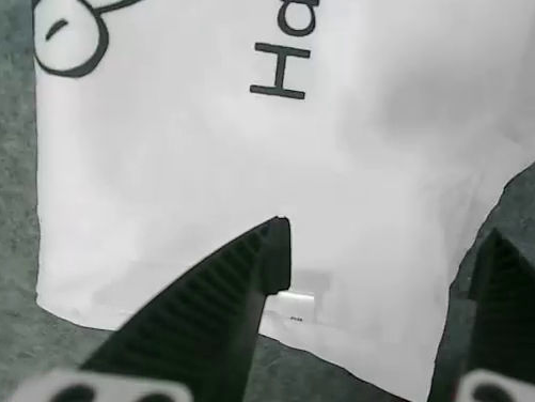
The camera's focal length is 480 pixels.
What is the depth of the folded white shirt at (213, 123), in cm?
18.0
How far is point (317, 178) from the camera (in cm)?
18.9
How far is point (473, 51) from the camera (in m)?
0.169
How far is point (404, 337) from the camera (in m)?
0.219
